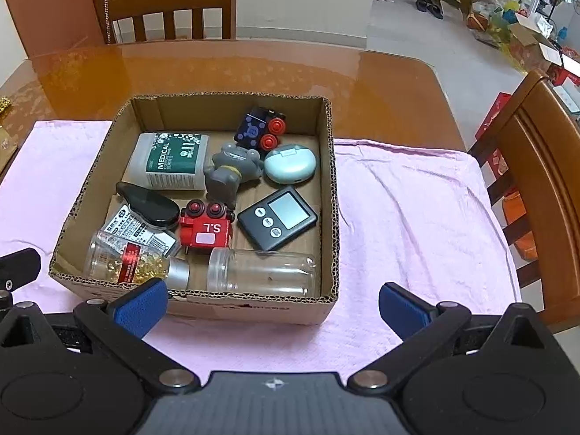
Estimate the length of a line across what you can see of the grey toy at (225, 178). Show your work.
True size ~ 6.9 cm
Endpoints: (209, 199), (250, 149)
Size in pixels = sqrt((250 - 209)**2 + (199 - 149)**2) = 65 px
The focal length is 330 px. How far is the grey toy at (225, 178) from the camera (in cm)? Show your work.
Depth = focal length * true size / size in pixels = 330 * 6.9 / 65 = 35.0 cm
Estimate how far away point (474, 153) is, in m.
0.526
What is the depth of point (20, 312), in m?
0.070
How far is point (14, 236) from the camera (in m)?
0.336
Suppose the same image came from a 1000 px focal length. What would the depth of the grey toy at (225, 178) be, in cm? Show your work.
Depth = focal length * true size / size in pixels = 1000 * 6.9 / 65 = 106.2 cm
